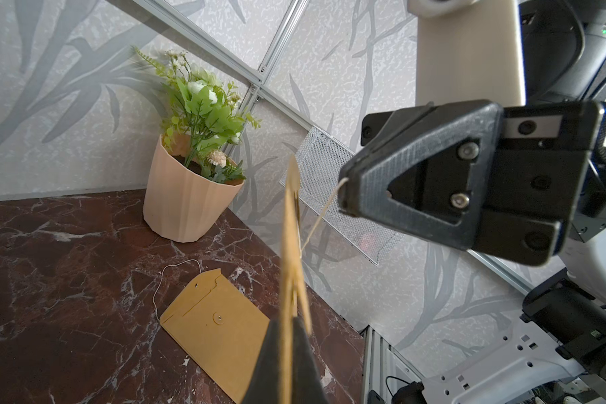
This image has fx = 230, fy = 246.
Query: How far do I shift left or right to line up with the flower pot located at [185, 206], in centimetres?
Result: 21.0 centimetres left.
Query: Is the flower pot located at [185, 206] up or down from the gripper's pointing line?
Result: Move down.
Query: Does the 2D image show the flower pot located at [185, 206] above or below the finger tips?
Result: The flower pot located at [185, 206] appears above the finger tips in the 2D image.
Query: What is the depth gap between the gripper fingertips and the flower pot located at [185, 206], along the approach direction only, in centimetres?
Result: It's 35.4 centimetres.
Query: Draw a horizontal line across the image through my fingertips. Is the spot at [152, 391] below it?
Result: Yes.
